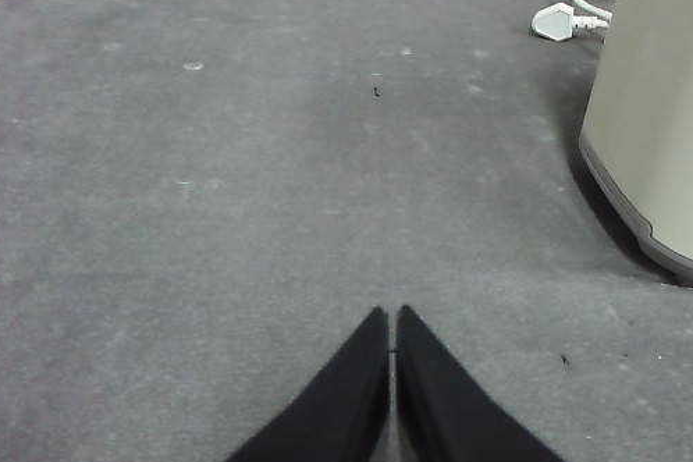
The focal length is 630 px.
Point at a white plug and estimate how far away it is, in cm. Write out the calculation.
Location: (554, 24)
Opposite edges: (563, 3), (572, 35)
Apparent size = √((572 - 563)² + (35 - 3)²) = 33 px
True size ≈ 3.1 cm
Distance from the camera = focal length · true size / apparent size = 630 · 3.1 / 33 = 59.2 cm
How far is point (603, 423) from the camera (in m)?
0.247
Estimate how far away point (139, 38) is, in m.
0.532
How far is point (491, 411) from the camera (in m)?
0.082
